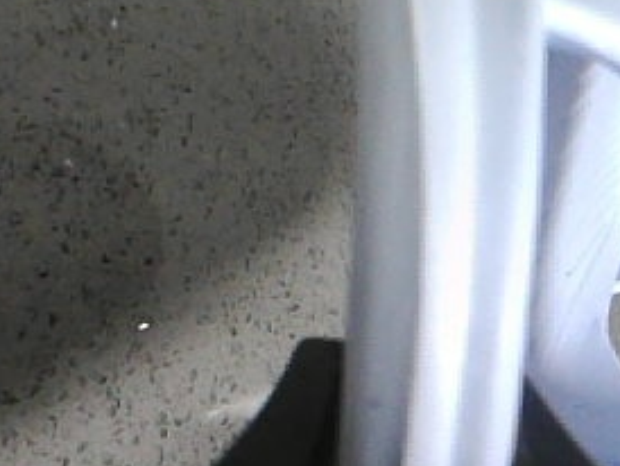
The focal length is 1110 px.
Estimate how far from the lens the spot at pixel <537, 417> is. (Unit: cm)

10.4

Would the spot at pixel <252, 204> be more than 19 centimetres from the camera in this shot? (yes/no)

Yes.

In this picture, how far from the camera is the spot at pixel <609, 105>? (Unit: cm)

17.4

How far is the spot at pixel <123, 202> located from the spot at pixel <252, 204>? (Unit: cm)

5.0

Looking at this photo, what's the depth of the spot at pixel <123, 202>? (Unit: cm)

28.8

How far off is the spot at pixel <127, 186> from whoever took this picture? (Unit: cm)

28.9

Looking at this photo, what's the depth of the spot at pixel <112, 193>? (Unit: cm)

28.5

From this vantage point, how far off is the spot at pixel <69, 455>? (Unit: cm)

26.4

